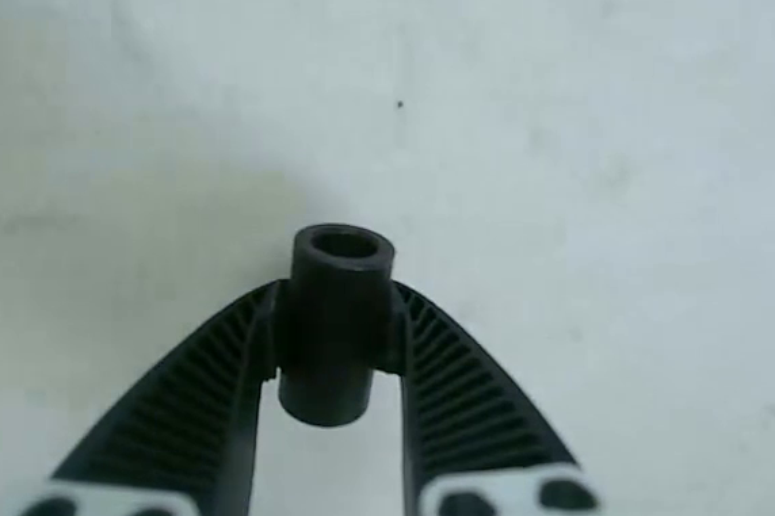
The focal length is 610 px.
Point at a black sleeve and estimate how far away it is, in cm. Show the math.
Position in the image: (339, 318)
Edges: (321, 425), (357, 226)
Size in pixels = √((357 - 321)² + (425 - 226)²) = 202 px
Real size ≈ 4.1 cm
Depth = focal length × real size / size in pixels = 610 × 4.1 / 202 = 12.4 cm
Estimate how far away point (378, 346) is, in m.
0.119
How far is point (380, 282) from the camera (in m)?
0.113
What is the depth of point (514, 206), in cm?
13.0
